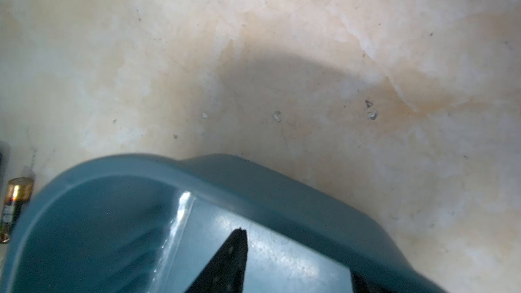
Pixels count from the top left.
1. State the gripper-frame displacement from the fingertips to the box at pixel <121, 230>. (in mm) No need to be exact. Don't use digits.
Left by eighty-three millimetres, up by seven millimetres and forward by one millimetre
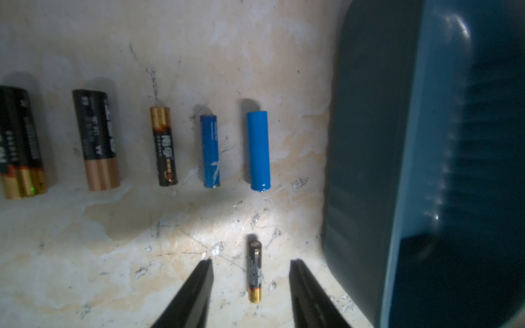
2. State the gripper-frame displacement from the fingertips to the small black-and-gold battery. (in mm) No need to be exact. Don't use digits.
Left by two millimetres, down by thirty-nine millimetres and forward by twenty-four millimetres
